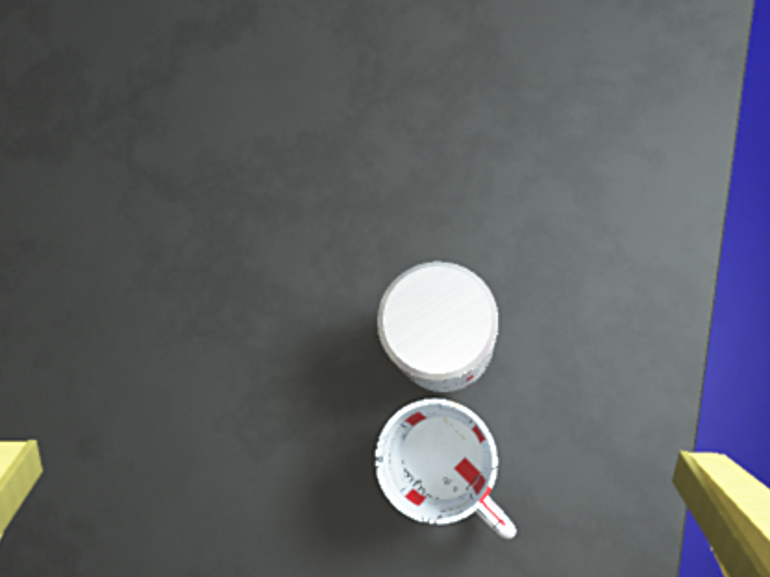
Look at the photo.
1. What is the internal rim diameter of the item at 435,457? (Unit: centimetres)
7
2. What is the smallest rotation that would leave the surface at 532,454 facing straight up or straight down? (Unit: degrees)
0
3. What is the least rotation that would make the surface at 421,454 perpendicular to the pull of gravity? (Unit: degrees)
0
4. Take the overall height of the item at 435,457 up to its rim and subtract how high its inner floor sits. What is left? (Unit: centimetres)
9
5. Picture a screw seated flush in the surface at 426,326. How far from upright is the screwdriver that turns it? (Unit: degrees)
0
